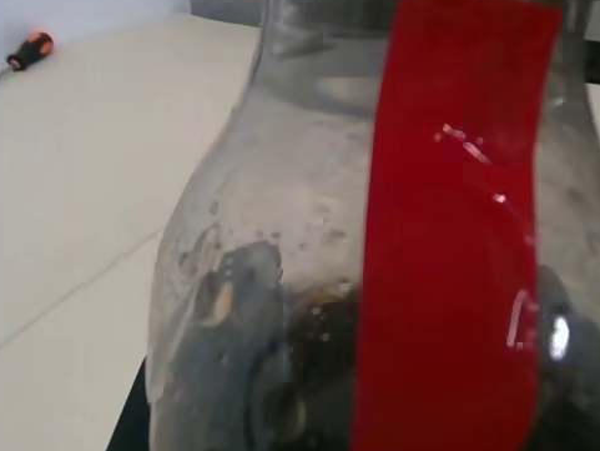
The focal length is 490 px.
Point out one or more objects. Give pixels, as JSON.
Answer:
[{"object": "dark drink", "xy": [260, 426]}, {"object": "red label strip", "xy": [447, 265]}]

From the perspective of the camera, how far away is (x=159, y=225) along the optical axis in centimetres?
34.6

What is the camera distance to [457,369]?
0.204ft

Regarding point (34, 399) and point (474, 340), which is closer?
point (474, 340)

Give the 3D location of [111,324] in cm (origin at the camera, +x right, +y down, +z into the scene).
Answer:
(-10.2, 5.4, 27.5)

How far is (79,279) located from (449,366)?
0.286 m

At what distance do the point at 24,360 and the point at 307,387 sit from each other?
24.4 centimetres

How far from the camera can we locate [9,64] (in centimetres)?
59.9

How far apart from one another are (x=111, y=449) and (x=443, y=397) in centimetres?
5.1

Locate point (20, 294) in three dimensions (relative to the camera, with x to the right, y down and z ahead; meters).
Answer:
(-0.162, 0.040, 0.294)

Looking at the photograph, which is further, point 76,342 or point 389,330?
point 76,342

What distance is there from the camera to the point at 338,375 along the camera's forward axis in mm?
62

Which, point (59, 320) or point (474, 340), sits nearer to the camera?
point (474, 340)

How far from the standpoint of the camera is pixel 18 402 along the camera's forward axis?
0.775 ft

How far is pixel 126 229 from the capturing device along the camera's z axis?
0.344 meters

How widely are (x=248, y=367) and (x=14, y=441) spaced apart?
0.208m

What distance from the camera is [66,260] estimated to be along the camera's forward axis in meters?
0.318

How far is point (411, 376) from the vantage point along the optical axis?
0.202 ft
